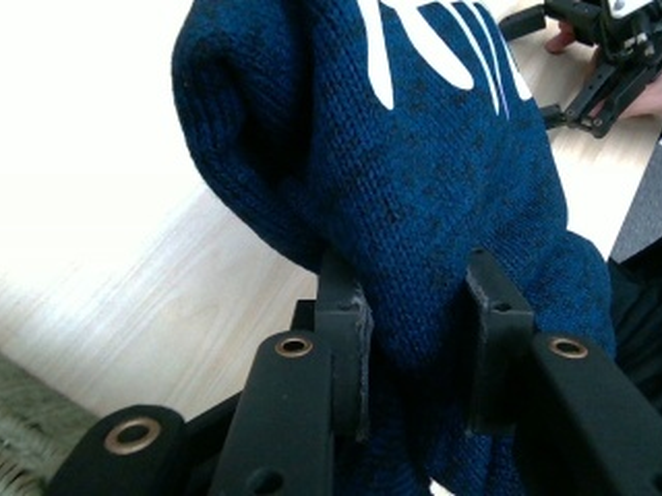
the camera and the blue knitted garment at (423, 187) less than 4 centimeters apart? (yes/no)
No.
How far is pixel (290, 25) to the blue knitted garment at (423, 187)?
Around 3.9 centimeters.
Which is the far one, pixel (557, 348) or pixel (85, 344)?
Probably pixel (85, 344).
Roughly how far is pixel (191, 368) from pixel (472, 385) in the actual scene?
That's roughly 24.2 centimeters.
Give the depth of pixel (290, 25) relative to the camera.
I'd say 8.5 centimeters.
